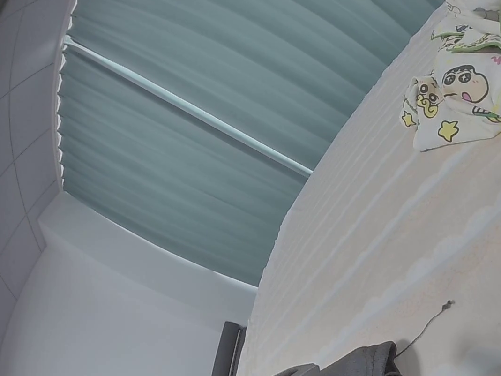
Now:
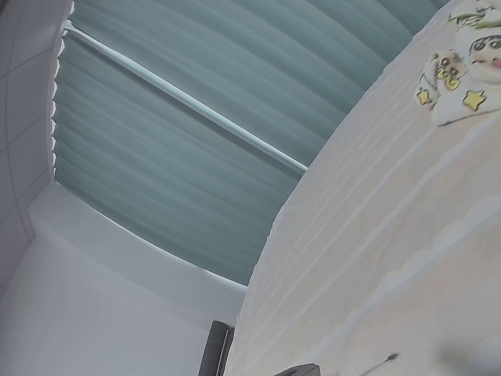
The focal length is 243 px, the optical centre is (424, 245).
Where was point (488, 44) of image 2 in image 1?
[458, 78]
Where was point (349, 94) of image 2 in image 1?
[351, 97]
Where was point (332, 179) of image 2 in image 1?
[332, 190]
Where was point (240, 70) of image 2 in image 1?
[242, 78]
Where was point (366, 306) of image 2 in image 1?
[356, 323]
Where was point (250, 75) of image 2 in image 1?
[252, 82]
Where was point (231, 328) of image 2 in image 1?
[243, 329]
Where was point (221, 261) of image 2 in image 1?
[232, 263]
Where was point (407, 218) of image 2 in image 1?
[389, 244]
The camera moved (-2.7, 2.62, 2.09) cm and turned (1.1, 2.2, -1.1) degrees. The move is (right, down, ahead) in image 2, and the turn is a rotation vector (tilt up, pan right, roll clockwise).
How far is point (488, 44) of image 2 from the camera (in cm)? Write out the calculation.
Match in image 1: (458, 78)
Lens distortion: too large to triangulate
Depth by eye ≈ 15.6 cm
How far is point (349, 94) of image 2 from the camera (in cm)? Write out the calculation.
Match in image 1: (351, 97)
Lens distortion: too large to triangulate
Depth by eye ≈ 124.2 cm
